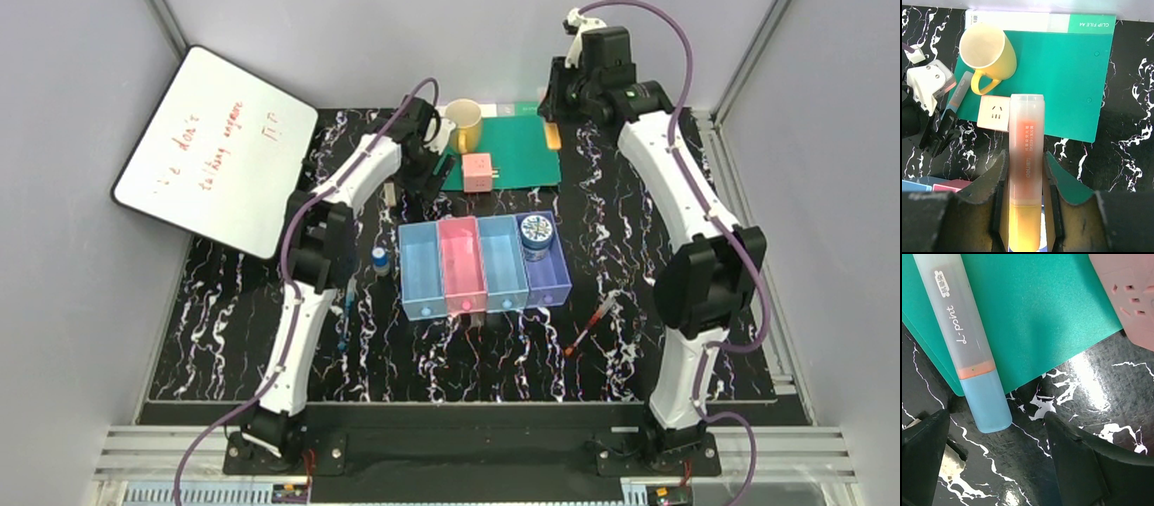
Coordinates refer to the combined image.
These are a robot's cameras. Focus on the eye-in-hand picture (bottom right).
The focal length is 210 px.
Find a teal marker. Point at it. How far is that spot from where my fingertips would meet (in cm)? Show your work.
Where the fingertips would meet: at (997, 412), depth ≈ 14.9 cm
Teal marker: at (967, 334), depth ≈ 11.5 cm
Forward = object depth − fingertip depth = 11.5 − 14.9 = -3.4 cm
Right of the fingertips ≈ -1.6 cm
Down from the fingertips ≈ -4.7 cm
Straight-line distance = √(forward² + right² + down²) = √((-3.4)² + (-1.6)² + (-4.7)²) = 6.0 cm
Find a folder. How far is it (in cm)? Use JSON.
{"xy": [1042, 307], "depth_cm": 12.2}
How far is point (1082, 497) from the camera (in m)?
0.085
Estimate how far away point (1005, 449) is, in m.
0.166
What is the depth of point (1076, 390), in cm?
14.4
